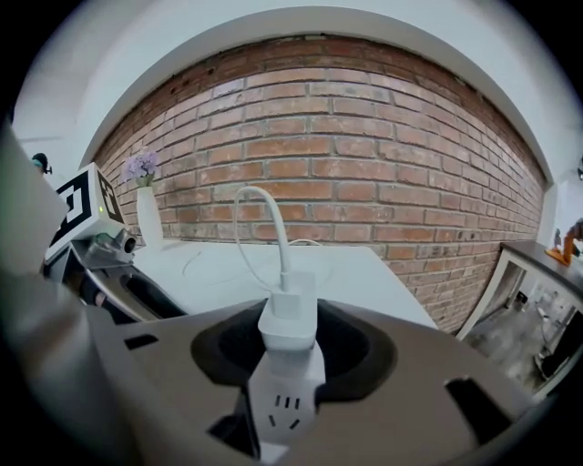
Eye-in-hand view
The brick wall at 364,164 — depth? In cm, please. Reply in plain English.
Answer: The scene depth at the brick wall at 364,164 is 32.4 cm.
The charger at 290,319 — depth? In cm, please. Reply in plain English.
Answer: The scene depth at the charger at 290,319 is 8.0 cm.
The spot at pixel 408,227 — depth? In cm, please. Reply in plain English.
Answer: The scene depth at the spot at pixel 408,227 is 35.7 cm.
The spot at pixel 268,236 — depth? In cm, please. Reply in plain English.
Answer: The scene depth at the spot at pixel 268,236 is 41.4 cm.
